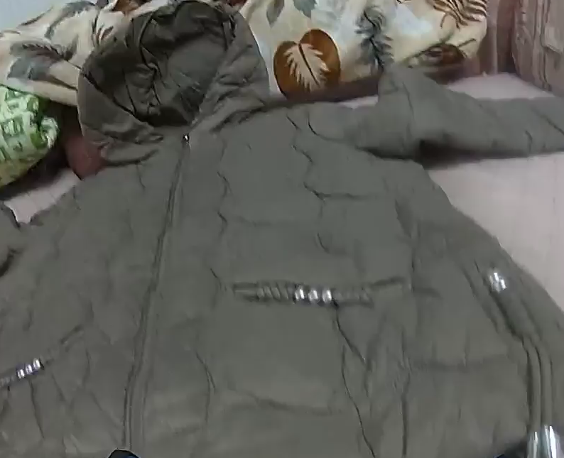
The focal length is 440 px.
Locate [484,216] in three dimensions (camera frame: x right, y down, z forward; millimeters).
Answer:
(149, -15, 302)

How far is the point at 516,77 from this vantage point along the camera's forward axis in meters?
0.539

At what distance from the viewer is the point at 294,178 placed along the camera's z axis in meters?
0.323

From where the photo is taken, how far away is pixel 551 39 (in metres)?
0.469

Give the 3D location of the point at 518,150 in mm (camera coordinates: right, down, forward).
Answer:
(212, -83, 358)

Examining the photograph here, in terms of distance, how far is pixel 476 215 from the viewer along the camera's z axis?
0.998 feet

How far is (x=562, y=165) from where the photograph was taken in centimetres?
33.7

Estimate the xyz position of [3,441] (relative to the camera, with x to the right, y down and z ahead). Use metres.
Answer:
(-0.165, 0.109, 0.193)

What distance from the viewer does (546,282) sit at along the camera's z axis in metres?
0.242

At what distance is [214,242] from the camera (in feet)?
0.919

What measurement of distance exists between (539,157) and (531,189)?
0.060 metres

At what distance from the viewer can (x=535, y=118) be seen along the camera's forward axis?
379 millimetres

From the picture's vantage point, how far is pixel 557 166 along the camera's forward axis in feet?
1.107
